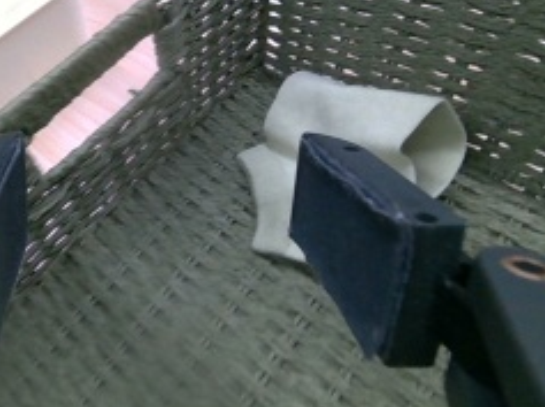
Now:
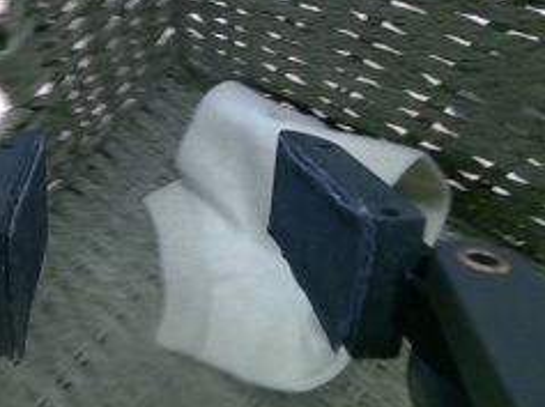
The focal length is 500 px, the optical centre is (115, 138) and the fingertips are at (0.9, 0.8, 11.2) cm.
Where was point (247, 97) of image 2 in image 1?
[317, 77]
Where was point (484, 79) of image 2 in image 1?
[484, 53]
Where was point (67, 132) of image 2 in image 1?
[185, 102]
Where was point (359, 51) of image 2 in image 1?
[399, 43]
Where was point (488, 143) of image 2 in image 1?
[492, 104]
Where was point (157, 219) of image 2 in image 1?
[250, 166]
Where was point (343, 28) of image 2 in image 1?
[387, 27]
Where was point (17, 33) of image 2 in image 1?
[178, 14]
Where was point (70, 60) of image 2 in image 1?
[197, 45]
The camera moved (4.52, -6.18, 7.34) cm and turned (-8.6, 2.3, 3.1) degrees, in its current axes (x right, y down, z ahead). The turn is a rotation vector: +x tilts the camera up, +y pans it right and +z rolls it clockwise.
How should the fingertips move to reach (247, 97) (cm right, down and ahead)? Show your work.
In image 1: (317, 77)
Lens distortion: small
With the camera's turn undone = (317, 77) rotated by (8.6, -2.3, -3.1) degrees = (294, -10)
Parallax in y = -10 - 97 = -107 px
Pixels from centre = -10 - 138 = -148 px
Depth = (focal length * move down - pixels from centre * move ahead) / parallax = (500 * (-6.18) - (-148) * 7.34) / (-107) = (-3090 - (-1086.32)) / (-107) = -2003.68 / (-107) = 18.7 cm
Right of the camera = (x - centre x) * depth / focal length = (247 - 115) * 18.7 / 500 = 4.9 cm
Down from the camera = (y - centre y) * depth / focal length = (97 - 138) * 18.7 / 500 = -1.5 cm
Offset = (right, down, depth) - fingertips = (4.9, -1.5, 18.7) - (0.9, 0.8, 11.2) = (4.0, -2.3, 7.5) cm
Between the fingers? no
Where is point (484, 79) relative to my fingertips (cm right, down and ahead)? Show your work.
In image 1: (484, 53)
Lens distortion: small
With the camera's turn undone = (484, 53) rotated by (8.6, -2.3, -3.1) degrees = (461, -43)
Parallax in y = -43 - 79 = -122 px
Pixels from centre = -43 - 138 = -181 px
Depth = (focal length * move down - pixels from centre * move ahead) / parallax = (500 * (-6.18) - (-181) * 7.34) / (-122) = (-3090 - (-1328.54)) / (-122) = -1761.46 / (-122) = 14.4 cm
Right of the camera = (x - centre x) * depth / focal length = (484 - 115) * 14.4 / 500 = 10.6 cm
Down from the camera = (y - centre y) * depth / focal length = (79 - 138) * 14.4 / 500 = -1.7 cm
Offset = (right, down, depth) - fingertips = (10.6, -1.7, 14.4) - (0.9, 0.8, 11.2) = (9.7, -2.5, 3.2) cm
Between the fingers? no
